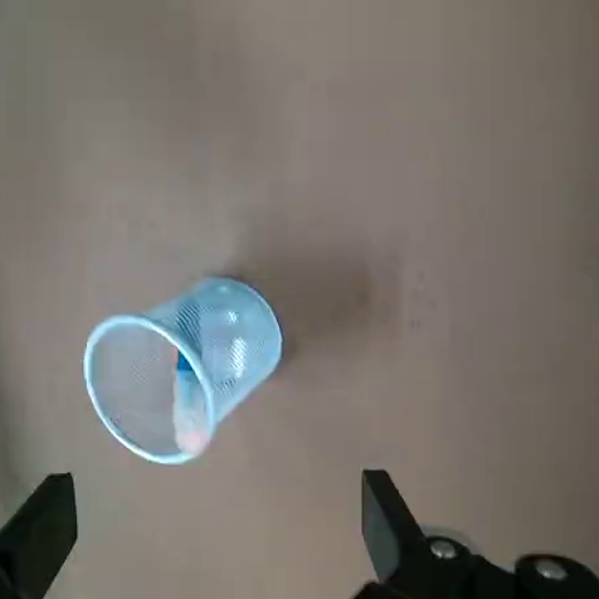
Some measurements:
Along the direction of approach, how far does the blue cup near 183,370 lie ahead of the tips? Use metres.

The blue cup near 183,370 is 0.109 m ahead.

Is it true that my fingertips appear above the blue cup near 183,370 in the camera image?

No.

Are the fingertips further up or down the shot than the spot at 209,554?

The fingertips are further up in the shot.

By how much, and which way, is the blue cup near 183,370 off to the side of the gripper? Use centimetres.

That's 2.8 cm left.

